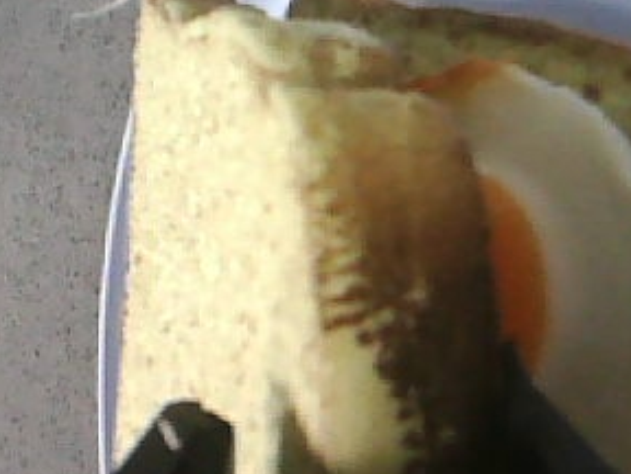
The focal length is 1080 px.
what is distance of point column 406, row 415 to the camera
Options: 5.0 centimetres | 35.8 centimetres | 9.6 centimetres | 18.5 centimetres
9.6 centimetres
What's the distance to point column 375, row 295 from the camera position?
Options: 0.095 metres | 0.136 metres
0.095 metres
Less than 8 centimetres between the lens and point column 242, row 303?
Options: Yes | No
No
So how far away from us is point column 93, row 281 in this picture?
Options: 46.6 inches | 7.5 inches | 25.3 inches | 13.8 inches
13.8 inches
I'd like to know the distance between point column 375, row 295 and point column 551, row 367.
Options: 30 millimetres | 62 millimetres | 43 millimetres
43 millimetres
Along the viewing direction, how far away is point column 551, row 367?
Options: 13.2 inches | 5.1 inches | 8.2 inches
5.1 inches
